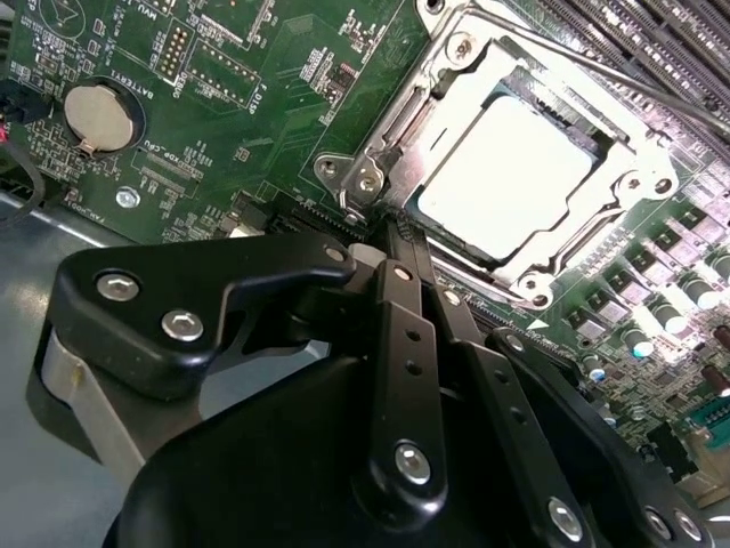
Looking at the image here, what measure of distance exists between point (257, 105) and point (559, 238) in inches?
4.24

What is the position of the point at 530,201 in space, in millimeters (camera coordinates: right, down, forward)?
(53, -22, 144)

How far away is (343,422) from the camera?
76 millimetres

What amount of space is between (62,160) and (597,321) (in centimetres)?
20.0

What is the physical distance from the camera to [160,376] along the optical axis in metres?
0.069

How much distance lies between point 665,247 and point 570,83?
6.9cm

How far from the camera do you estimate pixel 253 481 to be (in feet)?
0.200

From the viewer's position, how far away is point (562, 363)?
18.5 centimetres

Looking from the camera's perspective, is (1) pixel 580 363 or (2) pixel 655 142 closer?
(2) pixel 655 142

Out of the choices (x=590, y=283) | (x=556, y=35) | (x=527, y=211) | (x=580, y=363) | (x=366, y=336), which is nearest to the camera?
(x=366, y=336)

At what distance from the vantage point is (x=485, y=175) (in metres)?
0.139

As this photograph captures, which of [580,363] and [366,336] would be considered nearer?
[366,336]

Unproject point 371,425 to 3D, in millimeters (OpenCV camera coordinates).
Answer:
(1, 23, 68)

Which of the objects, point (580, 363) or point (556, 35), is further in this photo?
point (580, 363)

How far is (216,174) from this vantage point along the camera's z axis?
5.91 inches

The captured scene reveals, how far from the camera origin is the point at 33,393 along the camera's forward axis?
8.1 cm

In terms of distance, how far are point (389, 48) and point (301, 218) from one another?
59 mm

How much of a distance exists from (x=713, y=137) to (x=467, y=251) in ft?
0.269

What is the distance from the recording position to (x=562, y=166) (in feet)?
0.450

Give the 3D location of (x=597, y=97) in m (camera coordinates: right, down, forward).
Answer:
(0.069, -0.051, 0.132)

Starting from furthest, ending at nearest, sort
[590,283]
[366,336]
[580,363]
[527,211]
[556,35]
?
[580,363] → [590,283] → [527,211] → [556,35] → [366,336]

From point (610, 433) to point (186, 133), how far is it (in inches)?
5.65

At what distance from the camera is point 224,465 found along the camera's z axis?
61 millimetres
